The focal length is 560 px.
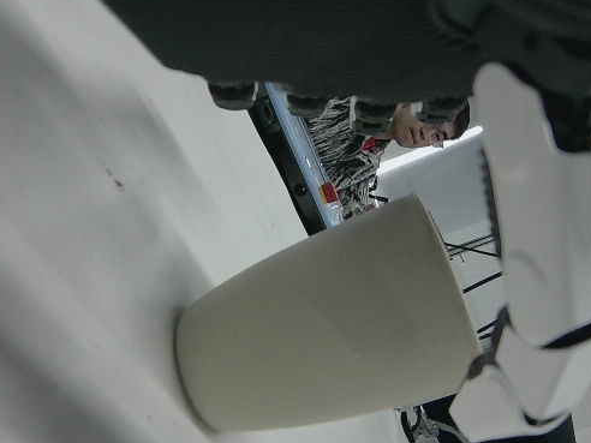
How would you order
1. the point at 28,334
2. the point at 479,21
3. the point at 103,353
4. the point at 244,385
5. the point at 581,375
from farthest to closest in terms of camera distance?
the point at 244,385, the point at 103,353, the point at 28,334, the point at 581,375, the point at 479,21

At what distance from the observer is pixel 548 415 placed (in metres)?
0.099

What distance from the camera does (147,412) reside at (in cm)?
17.5

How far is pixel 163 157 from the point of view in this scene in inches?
10.33

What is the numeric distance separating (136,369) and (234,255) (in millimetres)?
145

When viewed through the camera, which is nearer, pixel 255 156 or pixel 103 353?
pixel 103 353

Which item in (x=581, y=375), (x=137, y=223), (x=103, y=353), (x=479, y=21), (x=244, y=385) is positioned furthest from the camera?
(x=137, y=223)

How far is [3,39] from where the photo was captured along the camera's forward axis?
6.68 inches

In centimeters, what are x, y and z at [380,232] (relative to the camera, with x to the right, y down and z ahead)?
(2.7, 0.3, 17.4)

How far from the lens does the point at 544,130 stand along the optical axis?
0.072m

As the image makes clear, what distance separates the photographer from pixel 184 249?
0.248 m

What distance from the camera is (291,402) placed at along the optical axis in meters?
0.182

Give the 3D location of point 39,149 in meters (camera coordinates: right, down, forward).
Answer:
(-0.075, -0.021, 0.167)

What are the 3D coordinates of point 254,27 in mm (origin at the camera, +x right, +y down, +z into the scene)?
(-6, -27, 79)

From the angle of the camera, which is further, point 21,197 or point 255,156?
point 255,156

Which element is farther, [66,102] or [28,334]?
[66,102]

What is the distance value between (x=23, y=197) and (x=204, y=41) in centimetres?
9.4

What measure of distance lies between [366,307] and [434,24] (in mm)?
105

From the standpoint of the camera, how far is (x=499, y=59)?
2.84 inches

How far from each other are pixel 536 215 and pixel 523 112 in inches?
0.61

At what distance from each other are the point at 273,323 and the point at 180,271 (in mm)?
70

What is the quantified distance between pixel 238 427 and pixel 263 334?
4.4 centimetres

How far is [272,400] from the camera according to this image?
0.604 ft
